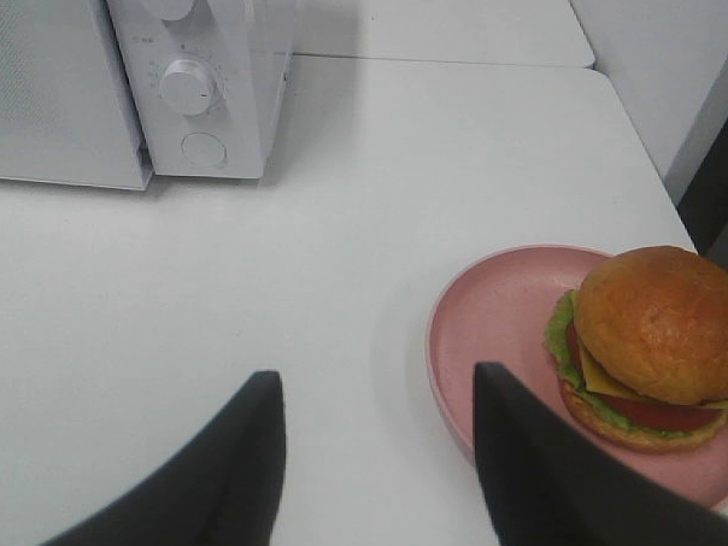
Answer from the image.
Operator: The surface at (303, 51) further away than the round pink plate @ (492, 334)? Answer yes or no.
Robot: Yes
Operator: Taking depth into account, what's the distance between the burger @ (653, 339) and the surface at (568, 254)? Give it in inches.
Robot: About 5.4 inches
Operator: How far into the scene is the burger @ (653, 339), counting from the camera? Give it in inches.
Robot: About 12.6 inches
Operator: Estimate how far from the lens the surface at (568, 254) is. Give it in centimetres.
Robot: About 44.9 centimetres
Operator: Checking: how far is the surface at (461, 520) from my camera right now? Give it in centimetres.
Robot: About 34.7 centimetres
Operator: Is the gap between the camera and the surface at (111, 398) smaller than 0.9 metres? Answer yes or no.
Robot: Yes
